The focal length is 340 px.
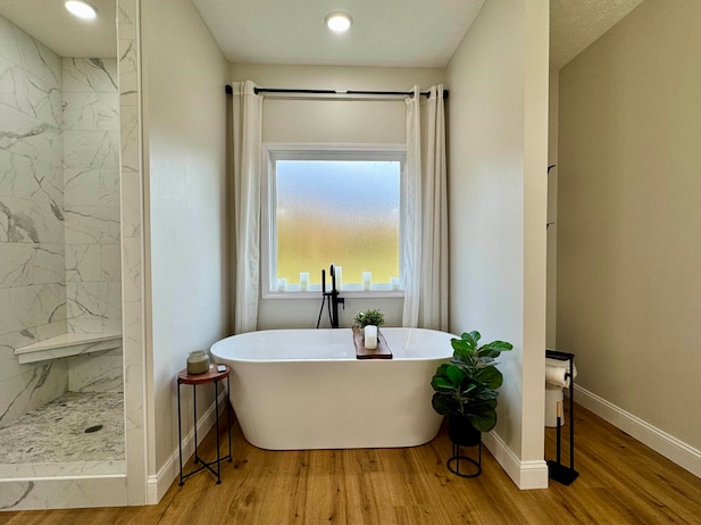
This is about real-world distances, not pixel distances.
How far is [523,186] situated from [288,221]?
1976 millimetres

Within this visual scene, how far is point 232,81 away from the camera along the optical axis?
2.93 m

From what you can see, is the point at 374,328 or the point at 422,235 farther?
the point at 422,235

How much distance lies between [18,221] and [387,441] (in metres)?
2.89

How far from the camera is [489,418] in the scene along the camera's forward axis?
1780 mm

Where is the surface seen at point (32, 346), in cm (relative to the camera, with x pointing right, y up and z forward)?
(-220, -58, 236)

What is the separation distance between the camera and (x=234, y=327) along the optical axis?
2.94 m

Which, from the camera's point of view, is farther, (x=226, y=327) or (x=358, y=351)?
(x=226, y=327)

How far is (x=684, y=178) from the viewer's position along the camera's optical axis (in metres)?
1.94

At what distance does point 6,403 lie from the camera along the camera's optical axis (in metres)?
2.23

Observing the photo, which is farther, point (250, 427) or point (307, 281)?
point (307, 281)

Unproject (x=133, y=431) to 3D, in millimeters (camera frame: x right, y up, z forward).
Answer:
(-1088, -847, 1702)

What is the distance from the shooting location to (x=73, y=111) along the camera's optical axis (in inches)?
103

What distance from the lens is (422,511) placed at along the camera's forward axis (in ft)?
5.35

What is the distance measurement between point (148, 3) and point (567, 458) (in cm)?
343

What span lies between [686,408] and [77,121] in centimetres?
453

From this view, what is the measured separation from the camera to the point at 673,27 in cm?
198

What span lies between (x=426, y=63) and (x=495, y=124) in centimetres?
124

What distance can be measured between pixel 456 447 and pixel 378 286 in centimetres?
141

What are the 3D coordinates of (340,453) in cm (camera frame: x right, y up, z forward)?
(-6, -121, 213)

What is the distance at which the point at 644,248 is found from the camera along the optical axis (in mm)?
2177
